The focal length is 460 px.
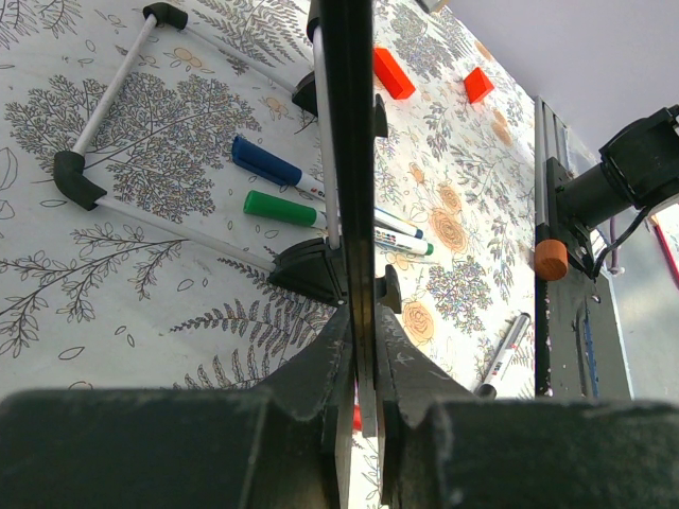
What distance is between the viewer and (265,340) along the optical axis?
0.214 m

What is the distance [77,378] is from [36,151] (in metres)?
0.097

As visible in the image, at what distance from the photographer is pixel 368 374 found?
127 millimetres

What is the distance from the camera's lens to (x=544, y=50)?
722mm

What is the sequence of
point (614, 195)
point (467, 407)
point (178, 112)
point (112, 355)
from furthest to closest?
point (614, 195)
point (178, 112)
point (112, 355)
point (467, 407)

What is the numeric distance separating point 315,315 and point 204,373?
68 mm

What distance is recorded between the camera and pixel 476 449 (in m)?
0.031

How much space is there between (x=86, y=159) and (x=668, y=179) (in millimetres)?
504

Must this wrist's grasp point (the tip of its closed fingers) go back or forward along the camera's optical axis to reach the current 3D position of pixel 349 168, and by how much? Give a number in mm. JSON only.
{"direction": "back", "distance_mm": 80}

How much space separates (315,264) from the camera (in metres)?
0.227

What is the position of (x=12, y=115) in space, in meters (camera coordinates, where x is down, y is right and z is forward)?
(-0.057, -0.134, 0.196)

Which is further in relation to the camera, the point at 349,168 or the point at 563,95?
the point at 563,95

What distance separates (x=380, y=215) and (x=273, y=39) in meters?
0.161

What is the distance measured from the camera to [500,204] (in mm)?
449

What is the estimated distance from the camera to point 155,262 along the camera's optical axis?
20.1 centimetres

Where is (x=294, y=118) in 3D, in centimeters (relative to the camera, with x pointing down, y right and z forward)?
(-9.2, -3.0, 31.3)

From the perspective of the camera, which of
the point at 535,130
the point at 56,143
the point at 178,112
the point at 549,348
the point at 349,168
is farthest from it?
the point at 535,130

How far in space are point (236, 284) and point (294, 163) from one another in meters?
0.102

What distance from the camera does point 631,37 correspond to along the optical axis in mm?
673

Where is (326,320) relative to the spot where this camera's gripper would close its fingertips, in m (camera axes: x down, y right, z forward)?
(0.015, -0.015, 0.092)

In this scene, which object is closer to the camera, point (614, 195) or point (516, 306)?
point (516, 306)

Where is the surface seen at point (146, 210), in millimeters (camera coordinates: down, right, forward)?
(-20, -86, 211)

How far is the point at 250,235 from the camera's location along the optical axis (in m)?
0.239

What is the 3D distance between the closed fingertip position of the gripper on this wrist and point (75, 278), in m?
0.112

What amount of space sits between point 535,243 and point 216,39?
0.345 metres

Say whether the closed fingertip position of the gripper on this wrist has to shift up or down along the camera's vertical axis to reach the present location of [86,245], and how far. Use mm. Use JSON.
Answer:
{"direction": "up", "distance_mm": 24}

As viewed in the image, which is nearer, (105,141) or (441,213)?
(105,141)
